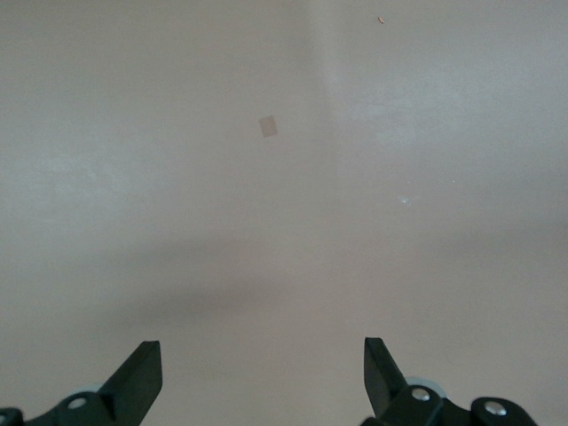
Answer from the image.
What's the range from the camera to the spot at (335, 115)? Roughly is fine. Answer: Somewhere near 53 centimeters.
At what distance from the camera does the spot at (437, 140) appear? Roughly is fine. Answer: The camera is 53 centimeters from the spot at (437, 140).
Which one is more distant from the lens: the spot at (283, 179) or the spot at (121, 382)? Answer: the spot at (283, 179)
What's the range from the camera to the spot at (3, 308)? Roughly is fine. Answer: Close to 59 centimeters.
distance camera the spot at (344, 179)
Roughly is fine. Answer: 54 centimeters, roughly.
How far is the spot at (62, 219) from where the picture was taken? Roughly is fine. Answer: Close to 56 centimeters.
